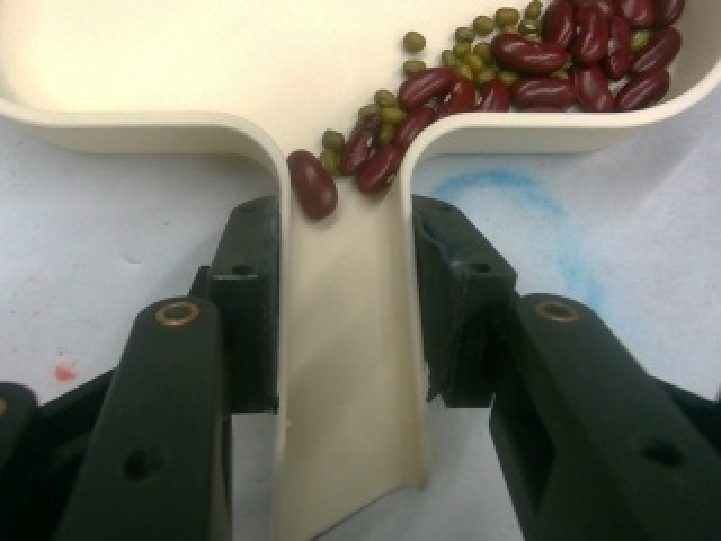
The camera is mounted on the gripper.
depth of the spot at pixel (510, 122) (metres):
0.094
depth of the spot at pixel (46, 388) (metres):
0.099
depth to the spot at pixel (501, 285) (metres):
0.071
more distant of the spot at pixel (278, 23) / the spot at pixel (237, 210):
spot at pixel (278, 23)
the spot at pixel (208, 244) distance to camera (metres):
0.109
